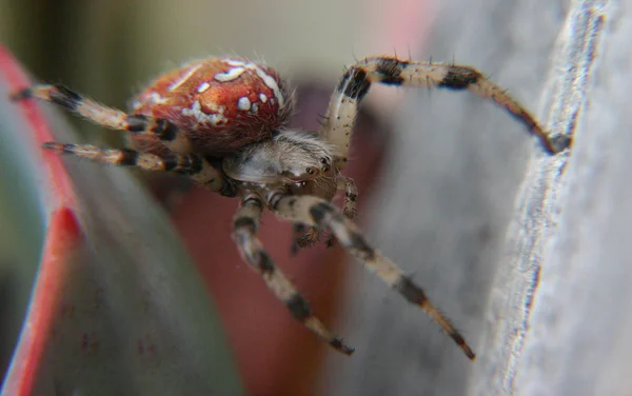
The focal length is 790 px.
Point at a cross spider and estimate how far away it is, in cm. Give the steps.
Position in the image: (269, 154)
Opposite edges: (16, 99), (568, 145)
Size in pixels = √((568 − 16)² + (145 − 99)²) = 554 px
True size ≈ 2.8 cm
Depth = focal length × true size / size in pixels = 790 × 2.8 / 554 = 4.0 cm
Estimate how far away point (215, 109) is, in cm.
3.9
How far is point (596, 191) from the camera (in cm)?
2.7
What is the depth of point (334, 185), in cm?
4.1
